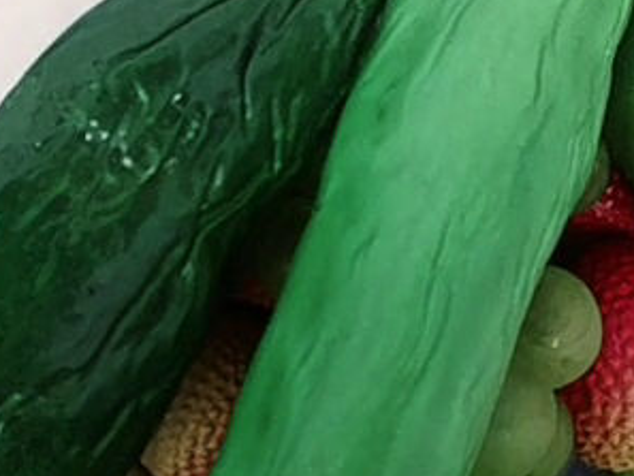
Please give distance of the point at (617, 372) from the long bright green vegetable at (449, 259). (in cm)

4.7 cm.

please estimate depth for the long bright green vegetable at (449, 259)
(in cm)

7.8 cm.

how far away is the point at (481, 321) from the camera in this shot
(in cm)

7.8 cm.

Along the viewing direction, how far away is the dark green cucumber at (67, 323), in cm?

8.1 cm.

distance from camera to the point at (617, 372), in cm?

10.6 cm.

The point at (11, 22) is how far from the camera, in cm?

11.4 cm.

